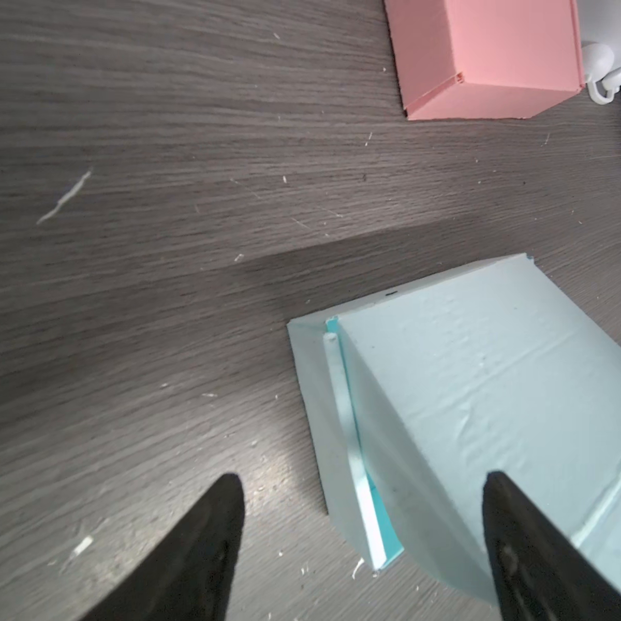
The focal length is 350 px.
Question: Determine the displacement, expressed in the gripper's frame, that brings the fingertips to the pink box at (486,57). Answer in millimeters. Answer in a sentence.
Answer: It's 72 millimetres right, 113 millimetres up and 164 millimetres forward in the gripper's frame.

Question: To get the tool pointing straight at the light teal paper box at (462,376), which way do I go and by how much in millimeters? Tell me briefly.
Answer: Translate 41 millimetres right and 2 millimetres up.

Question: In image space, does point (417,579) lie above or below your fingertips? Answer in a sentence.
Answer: Point (417,579) appears below the fingertips in the image.

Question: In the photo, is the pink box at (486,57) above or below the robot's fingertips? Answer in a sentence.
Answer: In the photo, the pink box at (486,57) is above the robot's fingertips.

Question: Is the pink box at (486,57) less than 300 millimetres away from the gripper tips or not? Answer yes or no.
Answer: Yes.

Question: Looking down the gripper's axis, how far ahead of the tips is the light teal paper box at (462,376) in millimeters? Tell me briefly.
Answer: 46 millimetres more.

